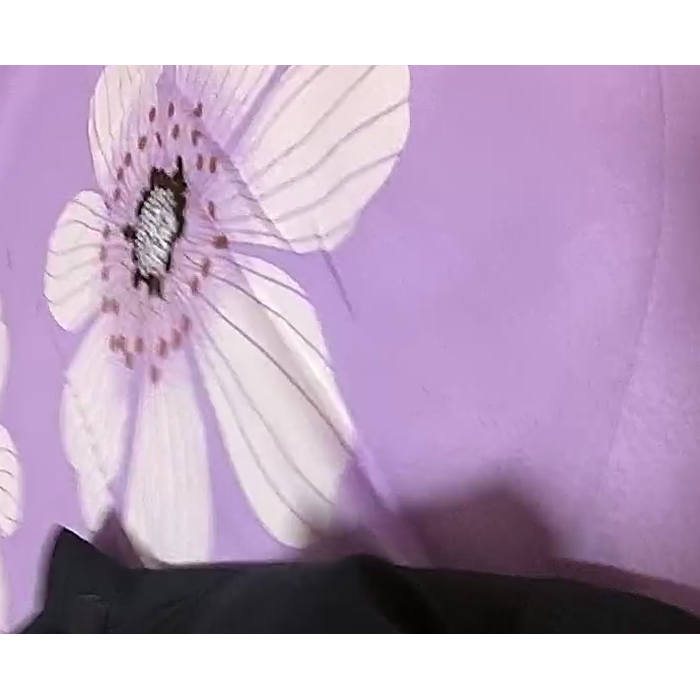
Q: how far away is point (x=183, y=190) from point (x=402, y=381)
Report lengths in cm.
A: 11.6
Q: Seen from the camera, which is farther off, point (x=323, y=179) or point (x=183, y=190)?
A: point (x=183, y=190)
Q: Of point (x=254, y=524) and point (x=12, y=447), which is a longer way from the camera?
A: point (x=12, y=447)
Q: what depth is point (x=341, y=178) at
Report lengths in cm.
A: 14.9
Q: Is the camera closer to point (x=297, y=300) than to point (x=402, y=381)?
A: no
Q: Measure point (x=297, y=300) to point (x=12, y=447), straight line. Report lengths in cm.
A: 25.0
